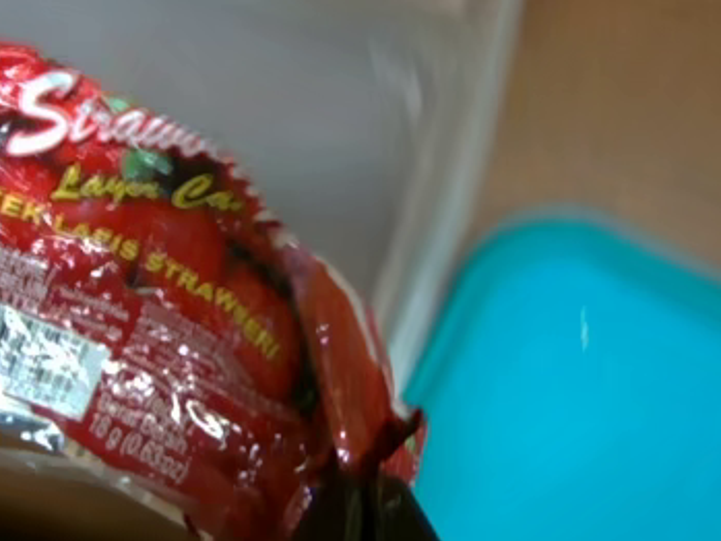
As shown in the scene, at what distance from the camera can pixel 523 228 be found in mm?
310

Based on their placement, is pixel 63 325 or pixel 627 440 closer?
pixel 63 325

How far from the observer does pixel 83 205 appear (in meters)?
0.12

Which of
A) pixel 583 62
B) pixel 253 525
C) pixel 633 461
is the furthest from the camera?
pixel 583 62

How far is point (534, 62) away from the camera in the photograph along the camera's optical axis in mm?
324

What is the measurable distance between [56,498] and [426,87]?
0.25 meters

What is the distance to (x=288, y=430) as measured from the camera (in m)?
0.11

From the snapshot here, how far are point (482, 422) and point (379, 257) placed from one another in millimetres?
86

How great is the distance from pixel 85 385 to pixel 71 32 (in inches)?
10.40

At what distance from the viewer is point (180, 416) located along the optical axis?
0.365 ft

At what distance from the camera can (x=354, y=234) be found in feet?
1.00

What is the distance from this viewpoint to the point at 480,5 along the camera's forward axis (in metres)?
0.33

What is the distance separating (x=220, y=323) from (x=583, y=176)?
0.25 m

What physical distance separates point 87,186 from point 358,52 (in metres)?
0.23

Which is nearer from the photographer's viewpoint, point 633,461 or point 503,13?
point 633,461

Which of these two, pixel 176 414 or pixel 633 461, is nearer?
pixel 176 414

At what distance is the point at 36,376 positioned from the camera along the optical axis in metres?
0.11

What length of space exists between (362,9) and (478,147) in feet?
0.29

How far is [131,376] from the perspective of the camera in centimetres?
11.2

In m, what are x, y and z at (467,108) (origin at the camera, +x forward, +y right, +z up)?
(0.319, 0.051, 0.077)

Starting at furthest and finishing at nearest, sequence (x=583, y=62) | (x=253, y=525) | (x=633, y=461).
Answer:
1. (x=583, y=62)
2. (x=633, y=461)
3. (x=253, y=525)

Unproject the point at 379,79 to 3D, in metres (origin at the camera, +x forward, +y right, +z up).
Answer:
(0.318, 0.009, 0.091)

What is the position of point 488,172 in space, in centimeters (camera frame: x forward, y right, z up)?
(31.7, 6.0, 4.6)
